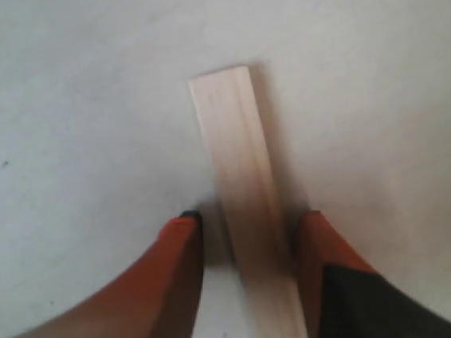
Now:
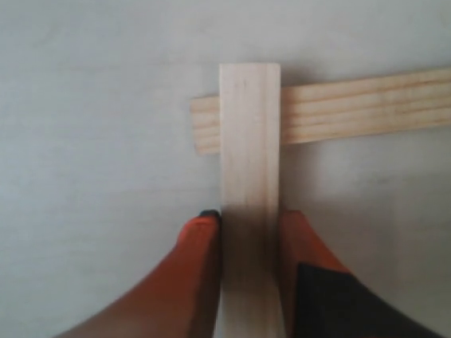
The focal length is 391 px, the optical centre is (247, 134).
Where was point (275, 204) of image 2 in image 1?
moved
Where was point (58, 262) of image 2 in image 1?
out of view
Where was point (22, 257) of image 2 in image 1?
out of view
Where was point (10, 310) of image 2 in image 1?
out of view
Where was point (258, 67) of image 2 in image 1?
moved
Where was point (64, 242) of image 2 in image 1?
out of view
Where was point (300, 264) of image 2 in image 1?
on the gripper
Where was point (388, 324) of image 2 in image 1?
on the gripper
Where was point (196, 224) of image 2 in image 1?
on the gripper
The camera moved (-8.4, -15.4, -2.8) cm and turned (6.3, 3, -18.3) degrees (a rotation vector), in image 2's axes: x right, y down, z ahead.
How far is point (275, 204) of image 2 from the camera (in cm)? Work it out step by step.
Same point in image 1: it moved, so can't triangulate
Depth by eye ≈ 10.8 cm
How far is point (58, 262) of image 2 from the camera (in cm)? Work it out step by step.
Same point in image 1: out of view, so can't triangulate
Depth by eye ≈ 12.6 cm
